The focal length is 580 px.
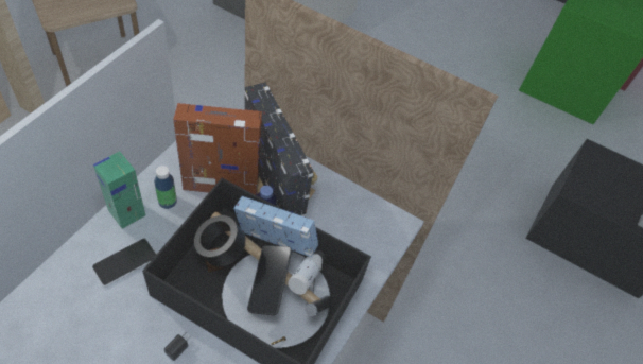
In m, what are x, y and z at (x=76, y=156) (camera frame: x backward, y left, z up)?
(-1.506, 0.659, 0.069)

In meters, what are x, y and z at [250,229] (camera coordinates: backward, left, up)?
(-1.314, 0.163, -0.110)

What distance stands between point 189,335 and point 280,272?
241mm

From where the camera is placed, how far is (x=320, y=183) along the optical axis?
1.543 m

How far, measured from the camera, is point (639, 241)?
2342 millimetres

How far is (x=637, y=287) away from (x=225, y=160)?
197.7cm

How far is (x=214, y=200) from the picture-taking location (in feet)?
4.511

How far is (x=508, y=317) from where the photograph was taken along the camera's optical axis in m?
2.416

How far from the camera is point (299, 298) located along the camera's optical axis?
52.05 inches

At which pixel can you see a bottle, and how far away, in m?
(164, 188), 1.367 m

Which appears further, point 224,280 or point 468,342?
point 468,342

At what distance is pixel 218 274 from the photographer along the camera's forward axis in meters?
1.338

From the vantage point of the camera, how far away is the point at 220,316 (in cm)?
115.2

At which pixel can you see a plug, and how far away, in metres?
[176,346], 1.191 metres

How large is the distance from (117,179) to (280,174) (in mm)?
369

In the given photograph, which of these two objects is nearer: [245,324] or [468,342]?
[245,324]

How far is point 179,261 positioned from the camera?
4.417 feet

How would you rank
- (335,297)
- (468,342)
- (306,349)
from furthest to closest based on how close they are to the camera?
1. (468,342)
2. (335,297)
3. (306,349)

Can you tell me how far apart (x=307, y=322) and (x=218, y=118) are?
499mm
